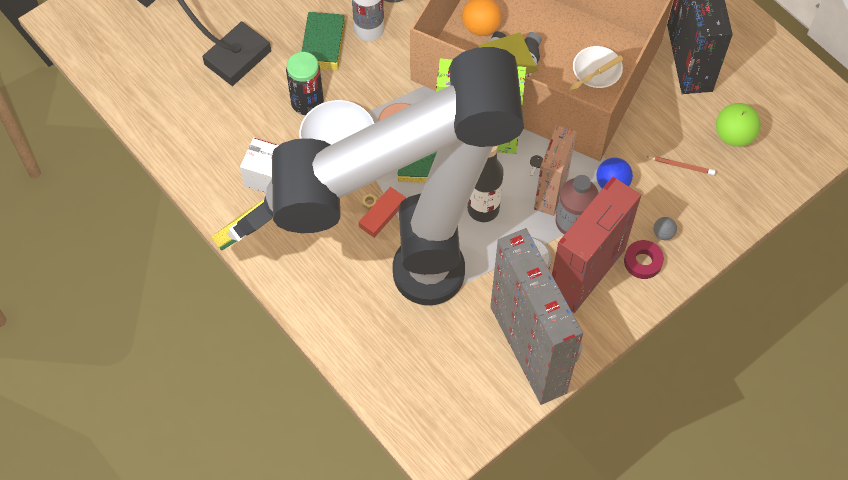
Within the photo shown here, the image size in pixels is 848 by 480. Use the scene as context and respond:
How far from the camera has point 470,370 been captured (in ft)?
8.09

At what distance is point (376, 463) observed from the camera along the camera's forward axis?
302.3cm

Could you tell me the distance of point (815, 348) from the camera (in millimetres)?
3143

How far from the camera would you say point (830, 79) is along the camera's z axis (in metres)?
2.74

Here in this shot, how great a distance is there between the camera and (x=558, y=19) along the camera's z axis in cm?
279.2

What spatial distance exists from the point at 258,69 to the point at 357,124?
0.24m

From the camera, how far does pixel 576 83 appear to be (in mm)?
2695

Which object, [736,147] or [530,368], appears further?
[736,147]

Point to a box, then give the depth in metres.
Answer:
[699, 42], 2.562 metres

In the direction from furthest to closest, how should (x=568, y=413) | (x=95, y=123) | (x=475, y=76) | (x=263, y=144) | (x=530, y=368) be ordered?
(x=95, y=123) → (x=568, y=413) → (x=263, y=144) → (x=530, y=368) → (x=475, y=76)

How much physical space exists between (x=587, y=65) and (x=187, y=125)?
0.78 m

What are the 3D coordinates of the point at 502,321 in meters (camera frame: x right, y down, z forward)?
(0.137, 0.142, 2.470)

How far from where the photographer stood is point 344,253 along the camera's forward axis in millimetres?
2567

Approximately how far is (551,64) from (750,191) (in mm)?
454

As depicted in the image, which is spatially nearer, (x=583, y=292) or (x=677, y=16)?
(x=583, y=292)

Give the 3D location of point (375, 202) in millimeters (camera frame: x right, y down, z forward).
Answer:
(-89, -69, 2598)

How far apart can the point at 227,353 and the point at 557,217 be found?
930mm

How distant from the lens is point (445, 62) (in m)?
2.50
